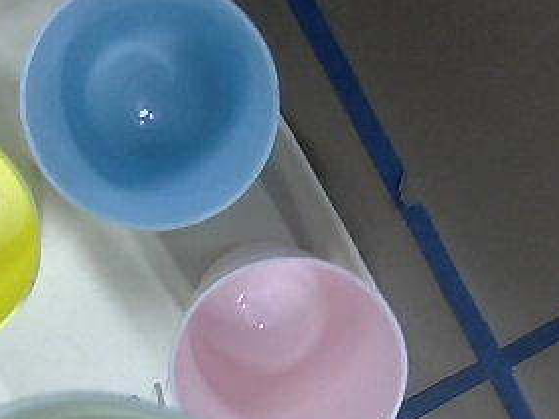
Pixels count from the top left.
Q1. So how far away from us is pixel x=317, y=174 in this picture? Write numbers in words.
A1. thirty-seven centimetres

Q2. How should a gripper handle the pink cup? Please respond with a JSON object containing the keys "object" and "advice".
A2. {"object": "pink cup", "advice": "Grasp the rim or wall gently, avoid squeezing hard enough to deform it, and lift it without striking the neighbouring items."}

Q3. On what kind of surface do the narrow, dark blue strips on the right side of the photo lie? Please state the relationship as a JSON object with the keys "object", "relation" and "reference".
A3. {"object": "dark blue strips", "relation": "on", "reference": "dark greyish-brown surface"}

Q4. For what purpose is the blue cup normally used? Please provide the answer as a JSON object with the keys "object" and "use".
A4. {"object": "blue cup", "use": "holding a beverage for drinking"}

